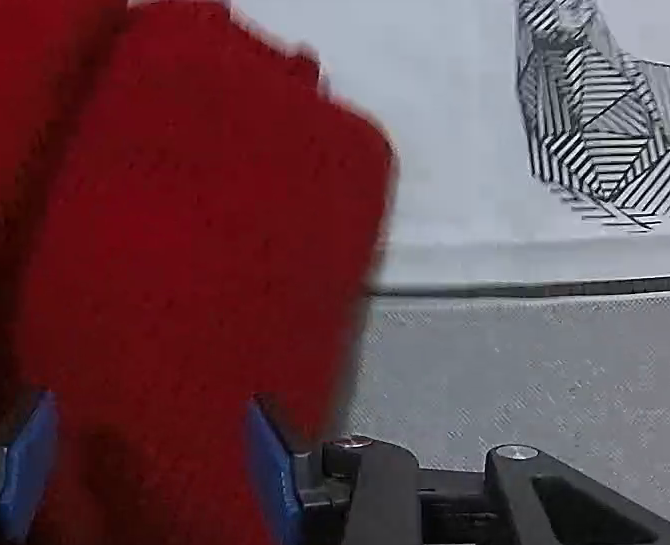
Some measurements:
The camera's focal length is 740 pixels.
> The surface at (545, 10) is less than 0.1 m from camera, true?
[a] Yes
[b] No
[b] No
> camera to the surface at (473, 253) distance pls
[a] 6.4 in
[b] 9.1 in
[b] 9.1 in
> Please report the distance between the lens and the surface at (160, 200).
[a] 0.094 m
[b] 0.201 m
[b] 0.201 m
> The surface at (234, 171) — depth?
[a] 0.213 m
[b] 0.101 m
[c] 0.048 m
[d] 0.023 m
[a] 0.213 m
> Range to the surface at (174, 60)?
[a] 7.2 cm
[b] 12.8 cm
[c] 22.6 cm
[c] 22.6 cm
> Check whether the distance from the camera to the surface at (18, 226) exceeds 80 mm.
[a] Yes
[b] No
[a] Yes
